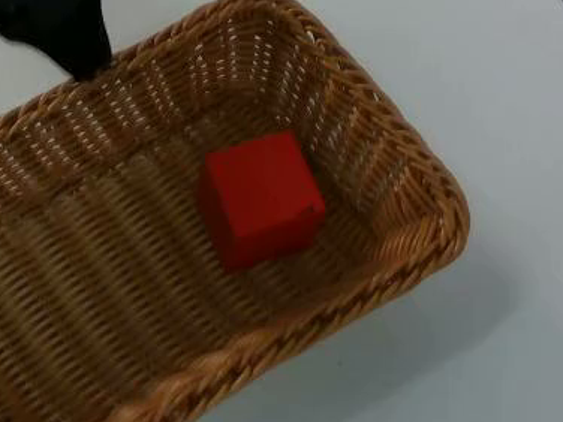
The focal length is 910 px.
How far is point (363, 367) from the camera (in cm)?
50.2
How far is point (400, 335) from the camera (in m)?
0.510
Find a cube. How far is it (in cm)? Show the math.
Pixel: (264, 196)
Edges: (241, 142), (279, 256)
Apparent size = √((279 - 241)² + (256 - 142)²) = 120 px
Physical size ≈ 6.7 cm
Distance from the camera = focal length · physical size / apparent size = 910 · 6.7 / 120 = 50.8 cm
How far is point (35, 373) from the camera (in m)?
0.488
